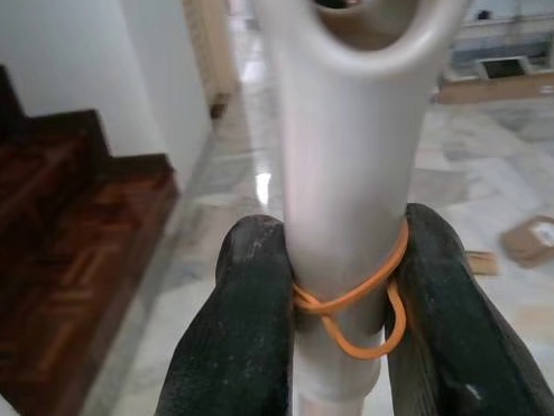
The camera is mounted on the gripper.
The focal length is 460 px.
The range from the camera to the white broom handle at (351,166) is 6.7 cm.
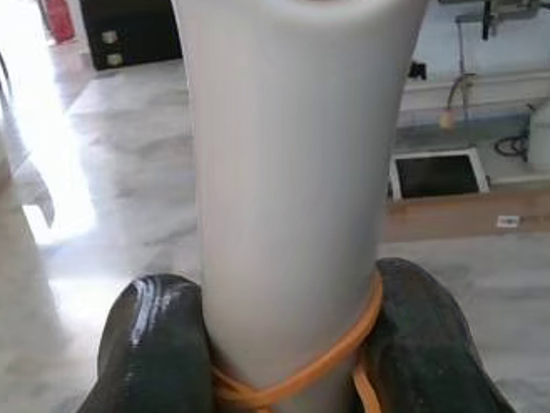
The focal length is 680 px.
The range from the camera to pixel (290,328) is 7.2 cm.
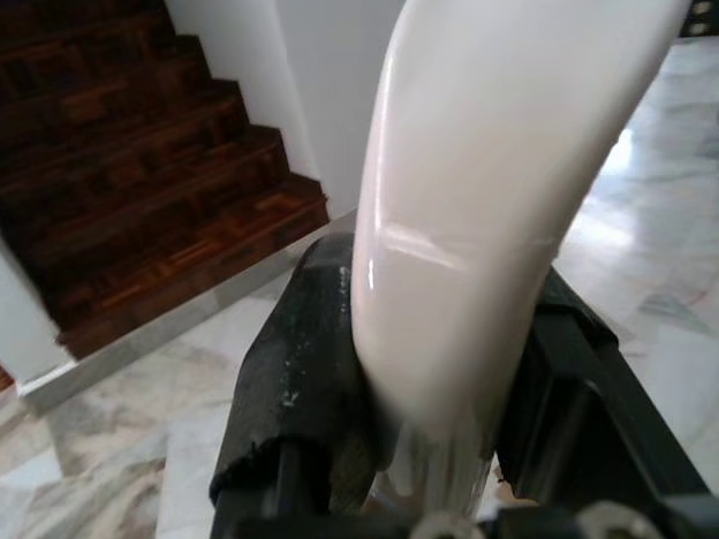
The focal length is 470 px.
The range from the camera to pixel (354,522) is 8.8 cm.
